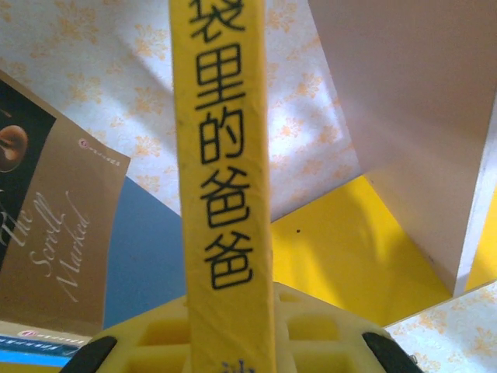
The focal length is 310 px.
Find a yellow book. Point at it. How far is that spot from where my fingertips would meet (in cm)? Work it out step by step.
Where the fingertips would meet: pixel (248, 300), depth: about 9.4 cm
Yellow book: pixel (218, 34), depth: about 4.8 cm
Forward = object depth - fingertip depth = 4.8 - 9.4 = -4.6 cm
Right of the fingertips: about -0.5 cm
Down from the fingertips: about -5.9 cm
Straight-line distance = sqrt(forward^2 + right^2 + down^2) = sqrt((-4.6)^2 + (-0.5)^2 + (-5.9)^2) = 7.5 cm
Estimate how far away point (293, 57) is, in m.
0.51
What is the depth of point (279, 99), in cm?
56.7
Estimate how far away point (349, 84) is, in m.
0.28
